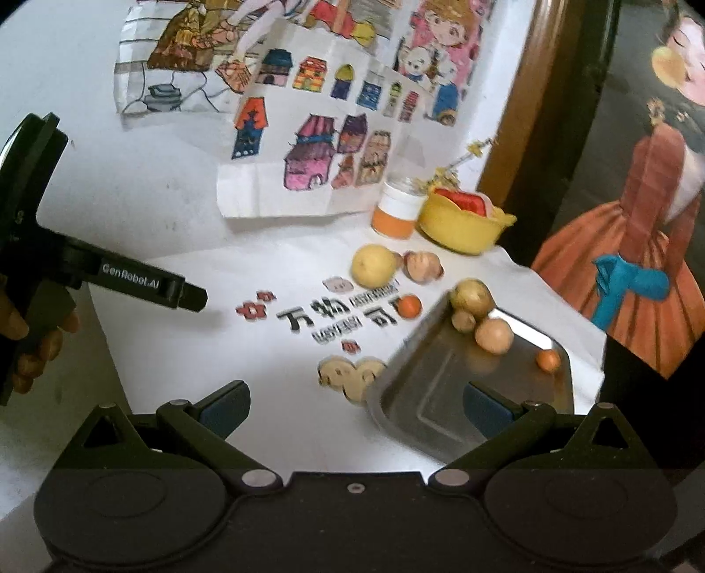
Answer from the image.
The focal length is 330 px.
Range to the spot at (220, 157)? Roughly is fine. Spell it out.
thirty-four centimetres
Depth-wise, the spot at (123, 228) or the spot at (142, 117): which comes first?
the spot at (142, 117)
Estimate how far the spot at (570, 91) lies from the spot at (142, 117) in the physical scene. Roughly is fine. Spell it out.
ninety-eight centimetres
